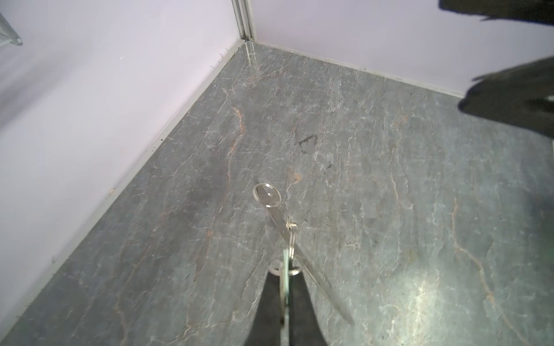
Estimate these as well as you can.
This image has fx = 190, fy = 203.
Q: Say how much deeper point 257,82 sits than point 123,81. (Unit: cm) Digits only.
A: 13.1
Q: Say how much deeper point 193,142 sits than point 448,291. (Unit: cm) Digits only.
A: 14.9
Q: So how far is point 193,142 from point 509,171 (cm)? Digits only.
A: 60.9
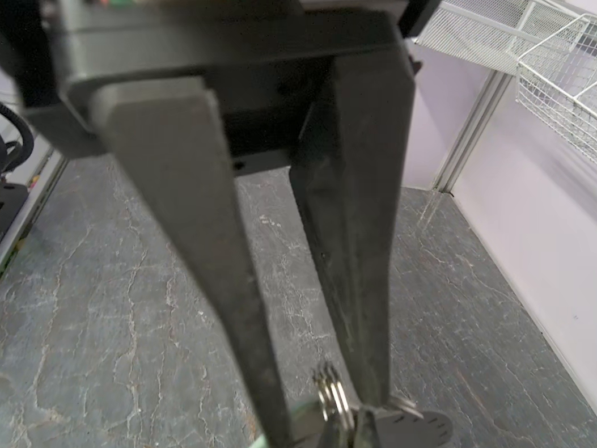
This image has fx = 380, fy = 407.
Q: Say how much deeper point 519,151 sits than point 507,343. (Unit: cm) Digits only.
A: 14.8
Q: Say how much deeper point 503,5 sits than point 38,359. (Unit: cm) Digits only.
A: 24.7
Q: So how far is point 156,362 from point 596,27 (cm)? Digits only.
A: 72.8
